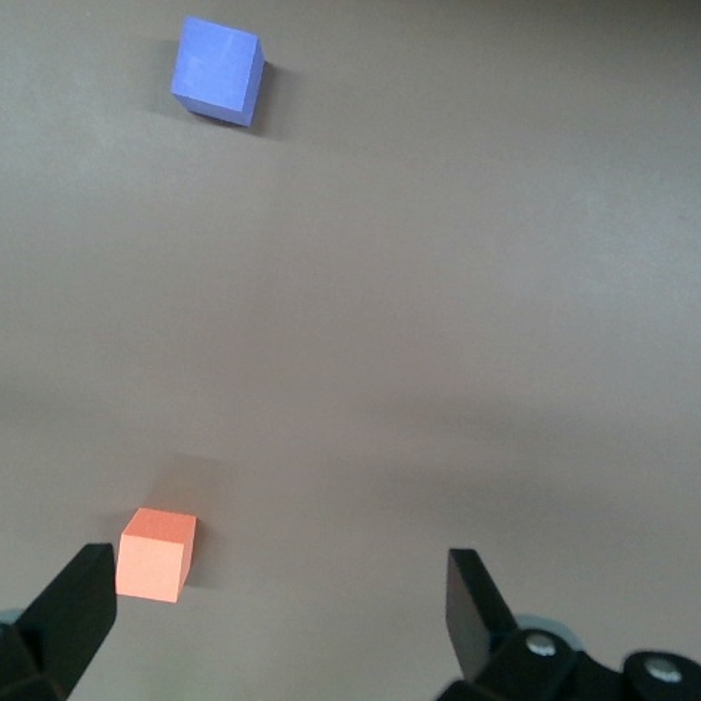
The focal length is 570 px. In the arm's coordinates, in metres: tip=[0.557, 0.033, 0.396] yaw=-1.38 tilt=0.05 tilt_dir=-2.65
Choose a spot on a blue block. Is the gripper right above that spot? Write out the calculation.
Blue block: pixel (221, 59)
Where the gripper would land: (302, 347)
Error right in the picture ≈ -0.060 m
Error up in the picture ≈ 0.246 m
Picture right, in the arm's axes = (cos(yaw), sin(yaw)) = (cos(-1.38), sin(-1.38)) = (0.190, -0.982)
Picture up, in the arm's axes = (-sin(yaw), cos(yaw)) = (0.982, 0.190)
Move = error right × picture right + error up × picture up = -0.060 × (0.190, -0.982) + 0.246 × (0.982, 0.190) = (0.230, 0.106) m
Target = tip + move = (0.557, 0.033) + (0.230, 0.106) = (0.787, 0.139) m
Length of the move = √(0.230² + 0.106²) = 0.253 m
Lined up (within 0.02 m)? 0.253 ≥ 0.02, so no
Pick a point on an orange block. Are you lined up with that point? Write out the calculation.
Orange block: pixel (155, 546)
Where the gripper would land: (302, 347)
Error right in the picture ≈ -0.141 m
Error up in the picture ≈ -0.181 m
Picture right, in the arm's axes = (cos(yaw), sin(yaw)) = (cos(-1.38), sin(-1.38)) = (0.190, -0.982)
Picture up, in the arm's axes = (-sin(yaw), cos(yaw)) = (0.982, 0.190)
Move = error right × picture right + error up × picture up = -0.141 × (0.190, -0.982) + (-0.181) × (0.982, 0.190) = (-0.205, 0.104) m
Target = tip + move = (0.557, 0.033) + (-0.205, 0.104) = (0.352, 0.137) m
Length of the move = √((-0.205)² + 0.104²) = 0.230 m
Lined up (within 0.02 m)? 0.230 ≥ 0.02, so no
